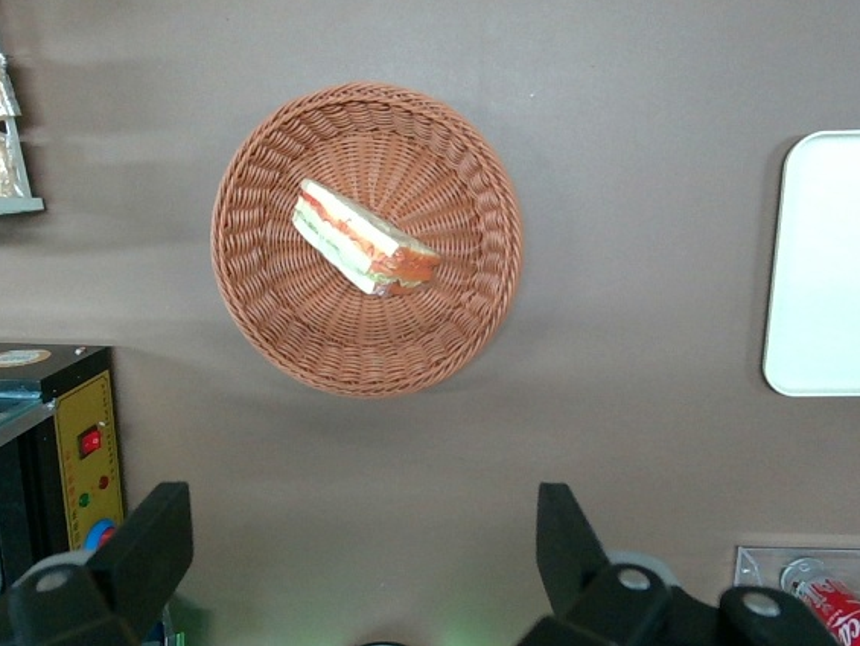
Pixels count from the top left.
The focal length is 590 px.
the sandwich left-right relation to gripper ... left
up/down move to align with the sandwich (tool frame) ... up: 4.9cm
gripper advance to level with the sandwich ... 34.7cm
